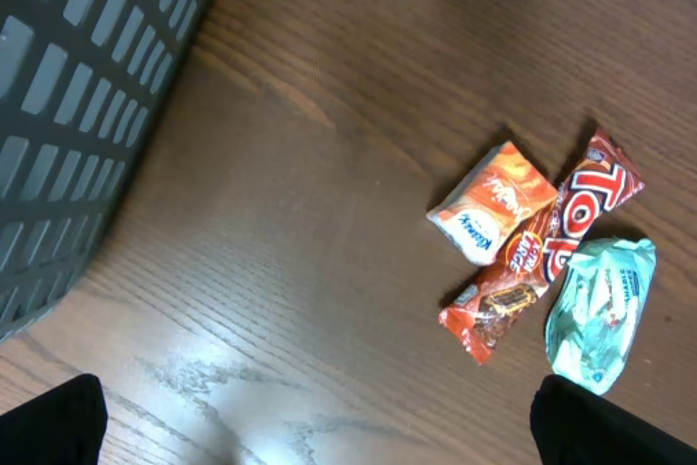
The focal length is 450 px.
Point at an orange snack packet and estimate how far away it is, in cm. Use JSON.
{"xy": [503, 191], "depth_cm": 29.8}
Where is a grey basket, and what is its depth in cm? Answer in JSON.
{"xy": [25, 76], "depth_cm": 15.1}
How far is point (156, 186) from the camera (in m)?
0.332
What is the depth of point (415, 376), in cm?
34.1
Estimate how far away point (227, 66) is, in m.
0.327
